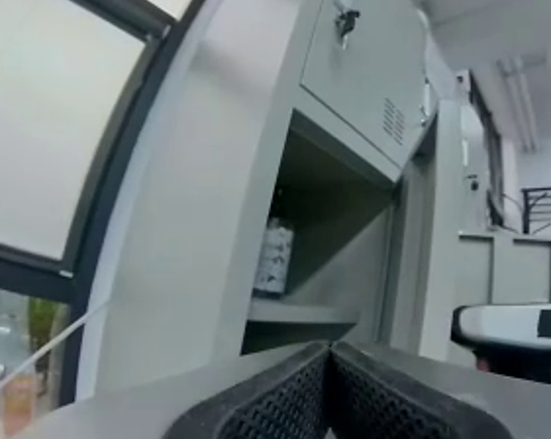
How far from the camera would you say the spot at pixel 538,46 is? (Unit: cm)
Answer: 111.0
Tell which is farther away: the spot at pixel 465,38 or the spot at pixel 67,128.
Answer: spot at pixel 465,38
Measure the straight-line distance from the spot at pixel 67,159 to the spot at pixel 67,128. (Unit: cm)
Answer: 9.0
Depth comparison between the spot at pixel 67,159 and the spot at pixel 263,406: which is farther?
Answer: spot at pixel 67,159
How far is the spot at pixel 473,195 to the spot at pixel 263,406? (Unit: cm)
Answer: 91.0
What's the camera's distance to the spot at pixel 316,253? (Unit: cm)
Answer: 57.6
